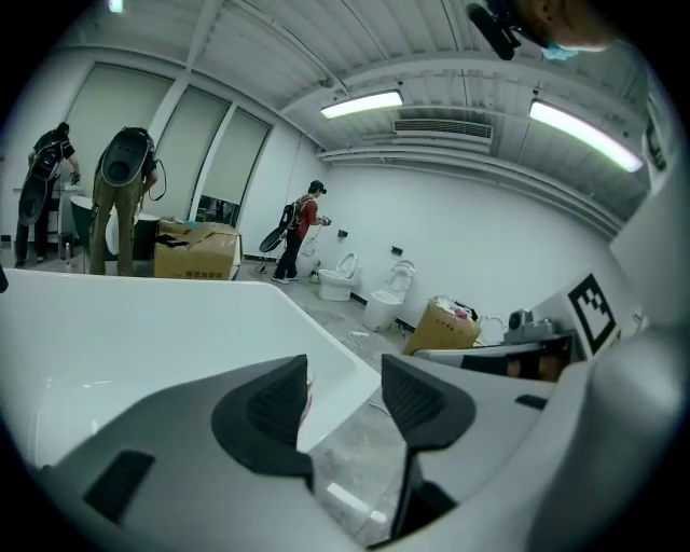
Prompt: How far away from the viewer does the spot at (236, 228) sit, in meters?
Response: approx. 2.776 meters

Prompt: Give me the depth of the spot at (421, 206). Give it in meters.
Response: approx. 2.407 meters

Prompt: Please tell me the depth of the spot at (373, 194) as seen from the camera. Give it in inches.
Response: approx. 114.1 inches

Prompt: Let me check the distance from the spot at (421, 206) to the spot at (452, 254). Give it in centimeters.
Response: approx. 93.2 centimeters

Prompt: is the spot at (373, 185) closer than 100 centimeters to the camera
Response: no

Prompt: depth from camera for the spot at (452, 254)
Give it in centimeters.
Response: approx. 214.7 centimeters

